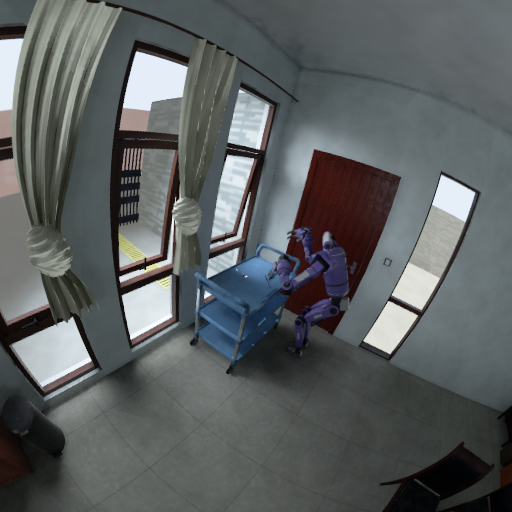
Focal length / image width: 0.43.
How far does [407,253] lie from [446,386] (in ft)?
7.08

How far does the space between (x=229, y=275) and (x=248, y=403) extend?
124.3cm

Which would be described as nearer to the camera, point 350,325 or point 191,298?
point 191,298

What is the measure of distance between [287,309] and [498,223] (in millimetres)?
2970

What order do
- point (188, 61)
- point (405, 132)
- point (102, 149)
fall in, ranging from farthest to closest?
1. point (405, 132)
2. point (188, 61)
3. point (102, 149)

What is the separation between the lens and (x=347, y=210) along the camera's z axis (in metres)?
2.29

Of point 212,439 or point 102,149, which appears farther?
point 212,439

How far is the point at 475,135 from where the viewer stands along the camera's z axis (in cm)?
121.8

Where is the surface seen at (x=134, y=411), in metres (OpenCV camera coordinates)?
(-1.022, 1.308, 1.354)

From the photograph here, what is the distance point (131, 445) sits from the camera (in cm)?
107.7

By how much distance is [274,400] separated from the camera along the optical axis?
5.903ft

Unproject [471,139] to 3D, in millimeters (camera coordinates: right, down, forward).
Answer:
(2187, -1183, 1264)

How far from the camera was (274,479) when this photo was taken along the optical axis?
108.7 centimetres

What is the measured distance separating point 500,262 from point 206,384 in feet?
11.03

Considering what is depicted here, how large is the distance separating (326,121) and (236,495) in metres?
3.57

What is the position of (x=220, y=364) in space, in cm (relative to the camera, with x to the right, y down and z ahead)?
(-36.3, 110.8, 207.0)

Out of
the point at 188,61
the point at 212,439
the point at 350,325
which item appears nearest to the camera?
the point at 188,61

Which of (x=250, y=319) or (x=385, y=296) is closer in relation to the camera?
(x=250, y=319)

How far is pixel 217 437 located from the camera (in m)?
1.36

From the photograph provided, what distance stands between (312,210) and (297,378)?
1894mm

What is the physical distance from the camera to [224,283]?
1997 millimetres

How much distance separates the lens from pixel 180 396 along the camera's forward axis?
1.63 m

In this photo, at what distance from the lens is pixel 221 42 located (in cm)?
113.2
